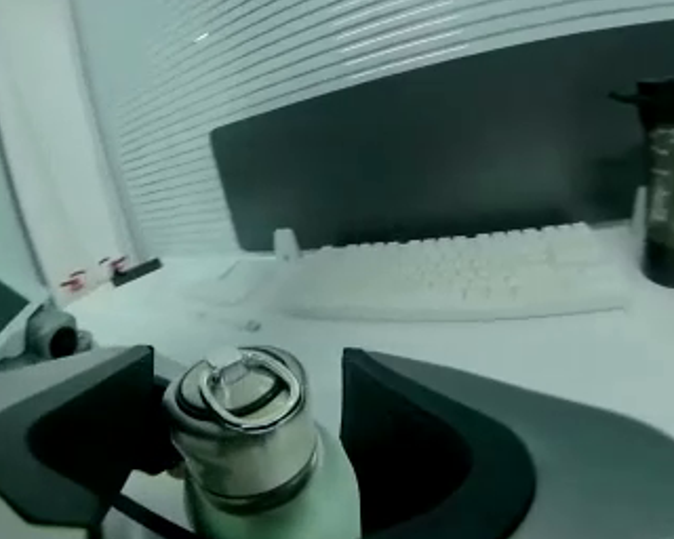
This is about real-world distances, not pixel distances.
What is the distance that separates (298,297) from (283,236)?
160mm

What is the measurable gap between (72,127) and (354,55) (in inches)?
71.61

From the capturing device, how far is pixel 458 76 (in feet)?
1.13

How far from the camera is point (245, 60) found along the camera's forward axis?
42.9cm

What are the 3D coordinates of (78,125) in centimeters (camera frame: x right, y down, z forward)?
(-147.2, -79.5, 130.0)

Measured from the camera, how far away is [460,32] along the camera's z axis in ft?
1.14

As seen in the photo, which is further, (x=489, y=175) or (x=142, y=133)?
(x=142, y=133)

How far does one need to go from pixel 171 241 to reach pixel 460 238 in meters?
0.58

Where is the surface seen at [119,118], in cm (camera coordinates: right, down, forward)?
(-48.7, -33.3, 54.9)

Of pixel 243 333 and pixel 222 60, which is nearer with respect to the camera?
pixel 243 333

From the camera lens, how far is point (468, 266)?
359mm

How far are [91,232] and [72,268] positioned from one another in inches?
9.61

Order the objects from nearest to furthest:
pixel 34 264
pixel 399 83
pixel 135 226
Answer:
pixel 399 83 → pixel 135 226 → pixel 34 264

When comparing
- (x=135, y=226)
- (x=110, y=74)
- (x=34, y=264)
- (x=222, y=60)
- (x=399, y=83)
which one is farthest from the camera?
(x=34, y=264)

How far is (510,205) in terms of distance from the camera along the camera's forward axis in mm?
401

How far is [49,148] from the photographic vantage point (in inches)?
45.96

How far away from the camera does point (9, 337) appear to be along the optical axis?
9.2 centimetres

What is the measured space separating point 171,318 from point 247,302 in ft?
0.37

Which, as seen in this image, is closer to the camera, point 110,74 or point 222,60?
point 222,60

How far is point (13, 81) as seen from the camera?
88.7 cm

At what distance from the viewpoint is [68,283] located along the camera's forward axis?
1294mm

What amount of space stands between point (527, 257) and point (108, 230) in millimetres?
2005

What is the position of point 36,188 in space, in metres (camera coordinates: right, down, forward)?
(-1.560, -0.358, 1.151)
